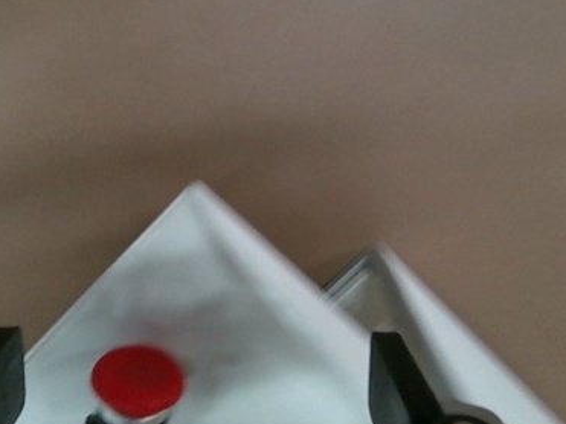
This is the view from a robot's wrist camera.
Q: In the real world, how wide is the red button? A rough figure will do. Answer in a sentence.
A: The real width of the red button is roughly 4 cm.
Q: distance camera the red button
A rough figure will do. Answer in a sentence.
A: The camera depth at the red button is 26 cm.
